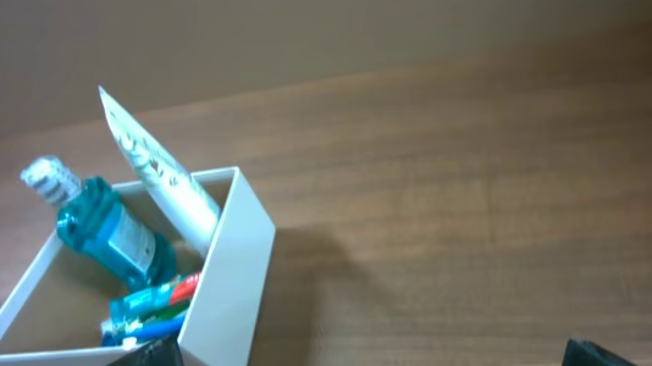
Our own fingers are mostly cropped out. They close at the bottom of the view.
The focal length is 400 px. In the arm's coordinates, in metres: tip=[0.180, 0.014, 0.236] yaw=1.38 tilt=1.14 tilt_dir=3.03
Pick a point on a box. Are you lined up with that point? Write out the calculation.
Box: pixel (53, 311)
Spot straight below the gripper: below the picture
Offset right in the picture ≈ -0.344 m
Offset up in the picture ≈ 0.126 m
Picture right, in the arm's axes = (cos(yaw), sin(yaw)) = (cos(1.38), sin(1.38)) = (0.190, 0.982)
Picture up, in the arm's axes = (-sin(yaw), cos(yaw)) = (-0.982, 0.190)
Move = offset right × picture right + offset up × picture up = -0.344 × (0.190, 0.982) + 0.126 × (-0.982, 0.190) = (-0.189, -0.314) m
Goal = tip + move = (0.180, 0.014) + (-0.189, -0.314) = (-0.009, -0.300) m
Distance to move = √((-0.189)² + (-0.314)²) = 0.366 m
Lined up (within 0.02 m)? 0.366 ≥ 0.02, so no
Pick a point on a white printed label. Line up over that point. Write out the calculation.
White printed label: pixel (132, 240)
Spot straight below the gripper: below the picture
Offset right in the picture ≈ -0.287 m
Offset up in the picture ≈ 0.194 m
Picture right, in the arm's axes = (cos(yaw), sin(yaw)) = (cos(1.38), sin(1.38)) = (0.190, 0.982)
Picture up, in the arm's axes = (-sin(yaw), cos(yaw)) = (-0.982, 0.190)
Move = offset right × picture right + offset up × picture up = -0.287 × (0.190, 0.982) + 0.194 × (-0.982, 0.190) = (-0.245, -0.245) m
Goal = tip + move = (0.180, 0.014) + (-0.245, -0.245) = (-0.065, -0.231) m
Distance to move = √((-0.245)² + (-0.245)²) = 0.346 m
Lined up before moving (within 0.02 m)? 0.346 ≥ 0.02, so no
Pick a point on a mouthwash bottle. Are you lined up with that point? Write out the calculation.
Mouthwash bottle: pixel (99, 229)
Spot straight below the gripper: below the picture
Offset right in the picture ≈ -0.290 m
Offset up in the picture ≈ 0.181 m
Picture right, in the arm's axes = (cos(yaw), sin(yaw)) = (cos(1.38), sin(1.38)) = (0.190, 0.982)
Picture up, in the arm's axes = (-sin(yaw), cos(yaw)) = (-0.982, 0.190)
Move = offset right × picture right + offset up × picture up = -0.290 × (0.190, 0.982) + 0.181 × (-0.982, 0.190) = (-0.233, -0.250) m
Goal = tip + move = (0.180, 0.014) + (-0.233, -0.250) = (-0.053, -0.236) m
Distance to move = √((-0.233)² + (-0.250)²) = 0.342 m
Lined up (within 0.02 m)? 0.342 ≥ 0.02, so no
